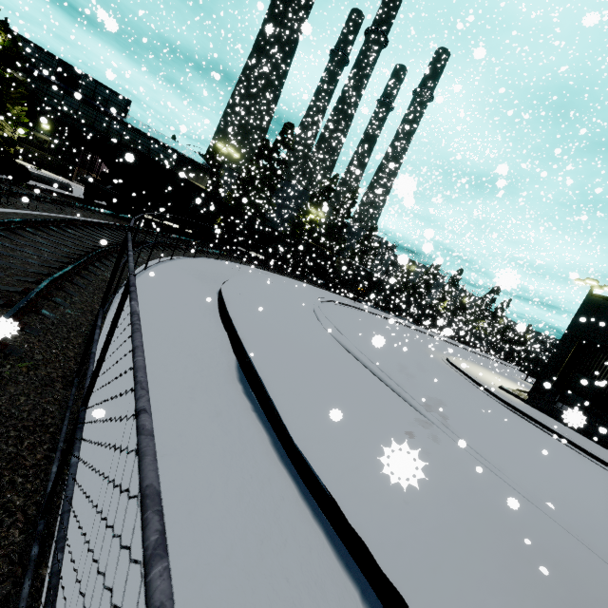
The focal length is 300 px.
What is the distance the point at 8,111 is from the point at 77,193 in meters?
8.35

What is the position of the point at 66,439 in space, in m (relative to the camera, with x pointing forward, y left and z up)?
(3.10, 2.43, -1.38)

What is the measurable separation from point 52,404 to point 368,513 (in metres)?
3.93

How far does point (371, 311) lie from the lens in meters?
39.6

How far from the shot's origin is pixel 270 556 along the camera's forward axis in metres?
2.87

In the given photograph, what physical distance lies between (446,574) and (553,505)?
5906mm

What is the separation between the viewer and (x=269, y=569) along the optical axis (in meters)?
2.75

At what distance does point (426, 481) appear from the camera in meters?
5.13

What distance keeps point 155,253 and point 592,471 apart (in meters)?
20.3

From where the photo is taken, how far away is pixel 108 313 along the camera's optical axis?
6277 millimetres

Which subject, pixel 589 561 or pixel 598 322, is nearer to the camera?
pixel 589 561

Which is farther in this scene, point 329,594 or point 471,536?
point 471,536

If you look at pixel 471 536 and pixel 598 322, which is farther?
pixel 598 322

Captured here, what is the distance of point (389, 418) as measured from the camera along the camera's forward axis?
708cm

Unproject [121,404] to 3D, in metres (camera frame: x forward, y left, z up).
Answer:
(3.94, 2.37, -1.30)

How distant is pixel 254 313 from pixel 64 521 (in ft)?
31.6

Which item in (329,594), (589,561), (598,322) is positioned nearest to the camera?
(329,594)

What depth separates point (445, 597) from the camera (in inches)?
123

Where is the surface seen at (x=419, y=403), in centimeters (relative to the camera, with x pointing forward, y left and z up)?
(929, -353, -303)

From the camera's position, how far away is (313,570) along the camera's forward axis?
300cm

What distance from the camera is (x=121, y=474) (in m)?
3.03

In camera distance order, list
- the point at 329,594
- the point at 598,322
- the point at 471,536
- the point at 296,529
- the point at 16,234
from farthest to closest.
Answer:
the point at 598,322, the point at 16,234, the point at 471,536, the point at 296,529, the point at 329,594

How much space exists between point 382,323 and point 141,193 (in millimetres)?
24896
